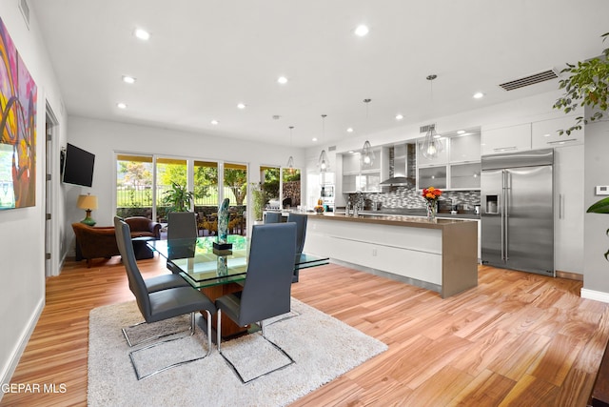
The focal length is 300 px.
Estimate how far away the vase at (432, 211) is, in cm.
409.2
